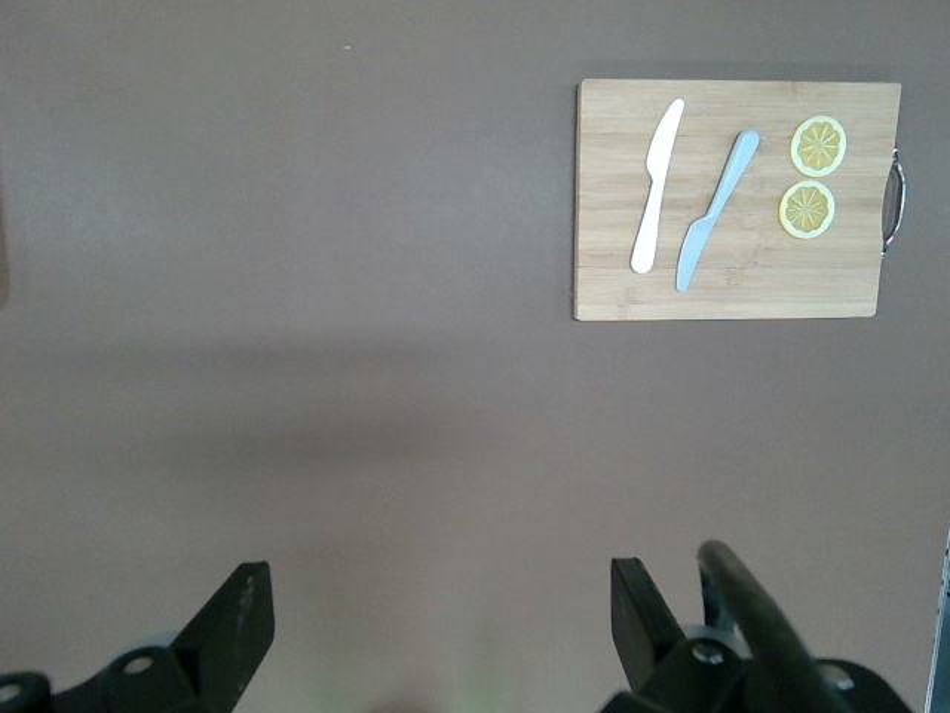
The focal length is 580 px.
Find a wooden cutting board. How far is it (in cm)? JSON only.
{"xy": [757, 274], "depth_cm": 59.8}
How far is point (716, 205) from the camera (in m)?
0.581
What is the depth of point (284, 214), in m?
0.576
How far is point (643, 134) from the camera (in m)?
0.568
